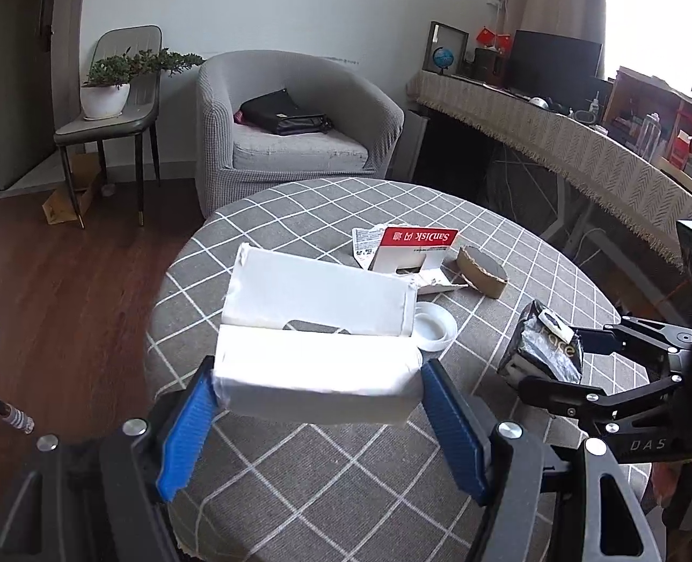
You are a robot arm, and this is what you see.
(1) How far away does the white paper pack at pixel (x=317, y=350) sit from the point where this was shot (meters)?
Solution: about 0.115m
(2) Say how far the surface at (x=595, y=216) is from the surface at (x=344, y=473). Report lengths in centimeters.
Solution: about 125.7cm
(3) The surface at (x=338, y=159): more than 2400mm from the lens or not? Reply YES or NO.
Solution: NO
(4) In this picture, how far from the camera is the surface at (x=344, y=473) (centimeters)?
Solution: about 14.6cm
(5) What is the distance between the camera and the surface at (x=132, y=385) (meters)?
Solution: about 0.643m
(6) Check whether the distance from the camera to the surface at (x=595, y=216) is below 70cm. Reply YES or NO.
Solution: NO
